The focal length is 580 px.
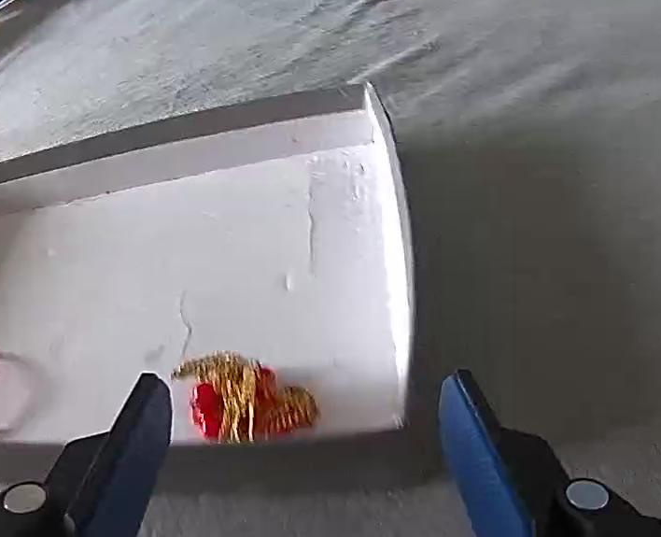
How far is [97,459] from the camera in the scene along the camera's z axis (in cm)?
8.4

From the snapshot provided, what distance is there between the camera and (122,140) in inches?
11.63

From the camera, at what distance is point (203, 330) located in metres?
0.225

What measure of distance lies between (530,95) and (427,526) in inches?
9.86

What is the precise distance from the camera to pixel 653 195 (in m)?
0.233

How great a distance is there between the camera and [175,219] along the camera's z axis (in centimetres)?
28.2

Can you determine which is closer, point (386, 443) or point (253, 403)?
point (386, 443)

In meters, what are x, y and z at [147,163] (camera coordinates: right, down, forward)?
(-0.101, -0.058, 0.303)

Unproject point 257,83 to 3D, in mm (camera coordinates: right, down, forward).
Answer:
(-51, -129, 385)

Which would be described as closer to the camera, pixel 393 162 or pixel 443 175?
pixel 393 162

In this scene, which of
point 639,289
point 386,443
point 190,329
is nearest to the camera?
point 386,443

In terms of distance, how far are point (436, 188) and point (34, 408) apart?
0.672ft

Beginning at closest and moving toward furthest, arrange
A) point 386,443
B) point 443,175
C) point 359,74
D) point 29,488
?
point 29,488
point 386,443
point 443,175
point 359,74

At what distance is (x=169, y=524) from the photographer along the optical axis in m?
0.167

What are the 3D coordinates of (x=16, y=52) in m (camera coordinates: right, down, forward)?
(-0.387, -0.266, 0.599)

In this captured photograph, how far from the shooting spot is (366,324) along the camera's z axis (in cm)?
21.1

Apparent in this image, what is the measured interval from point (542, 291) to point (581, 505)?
14.4cm

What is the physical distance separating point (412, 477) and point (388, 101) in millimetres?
237

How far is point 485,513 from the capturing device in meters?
0.088

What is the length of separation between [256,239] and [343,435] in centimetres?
13.4

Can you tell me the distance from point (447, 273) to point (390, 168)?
0.154ft

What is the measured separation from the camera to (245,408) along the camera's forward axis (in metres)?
0.176

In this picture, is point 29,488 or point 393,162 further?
point 393,162
